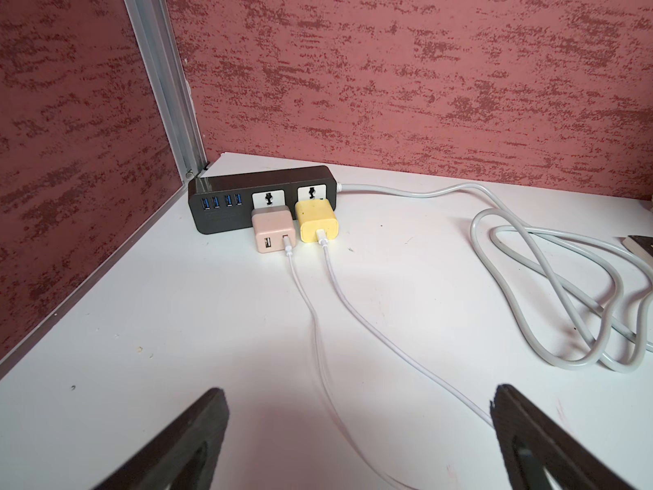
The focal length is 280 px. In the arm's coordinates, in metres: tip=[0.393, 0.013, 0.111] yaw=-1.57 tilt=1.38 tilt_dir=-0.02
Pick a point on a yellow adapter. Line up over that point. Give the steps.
Yellow adapter: at (315, 213)
Where the gripper would land: (342, 486)
Offset right in the image ≈ -0.042 m
Offset up in the image ≈ 0.217 m
Image right, in the arm's axes = (cos(yaw), sin(yaw)) = (cos(-1.57), sin(-1.57)) = (0.001, -1.000)
Image up, in the arm's axes = (-sin(yaw), cos(yaw)) = (1.000, 0.001)
Move = offset right × image right + offset up × image up = -0.042 × (0.001, -1.000) + 0.217 × (1.000, 0.001) = (0.217, 0.042) m
Target = tip + move = (0.393, 0.013) + (0.217, 0.042) = (0.610, 0.055) m
Distance to move = √(0.217² + 0.042²) = 0.221 m
Lined up before the move (within 0.02 m)? 0.221 ≥ 0.02, so no
